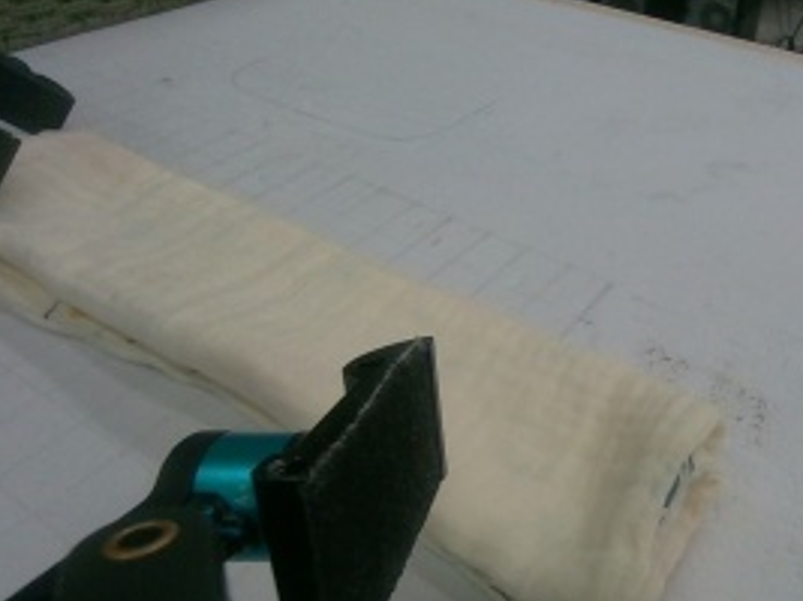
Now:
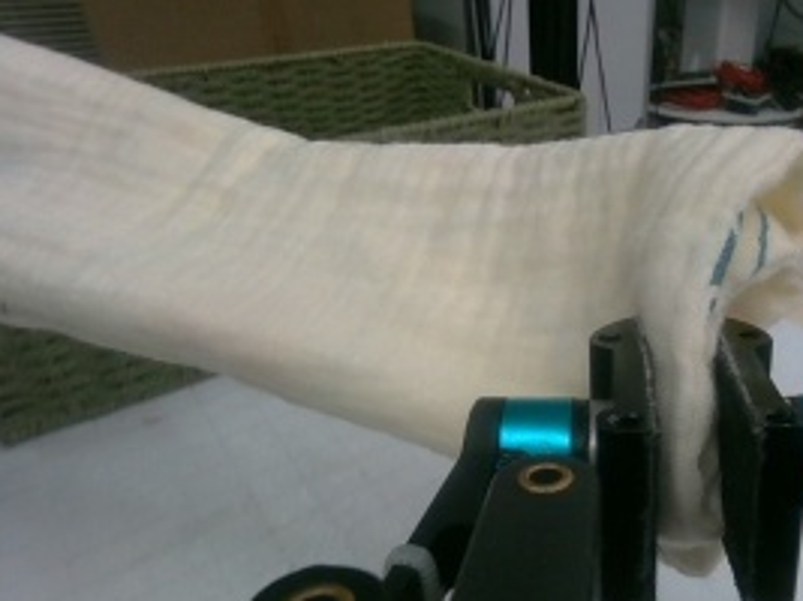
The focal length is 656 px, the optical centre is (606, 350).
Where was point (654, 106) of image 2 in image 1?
out of view
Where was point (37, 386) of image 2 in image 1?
out of view
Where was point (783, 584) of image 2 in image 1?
on the gripper
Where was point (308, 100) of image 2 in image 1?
out of view
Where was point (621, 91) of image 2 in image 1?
out of view
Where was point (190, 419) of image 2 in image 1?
out of view
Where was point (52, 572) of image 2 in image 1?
out of view
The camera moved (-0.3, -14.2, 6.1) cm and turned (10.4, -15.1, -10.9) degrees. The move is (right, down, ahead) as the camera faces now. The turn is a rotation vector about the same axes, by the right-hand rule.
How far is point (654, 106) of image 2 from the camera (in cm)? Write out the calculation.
In image 1: out of view, so can't triangulate
Estimated depth ≈ 286.5 cm
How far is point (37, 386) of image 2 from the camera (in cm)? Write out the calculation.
In image 1: out of view, so can't triangulate
Estimated depth ≈ 32.6 cm
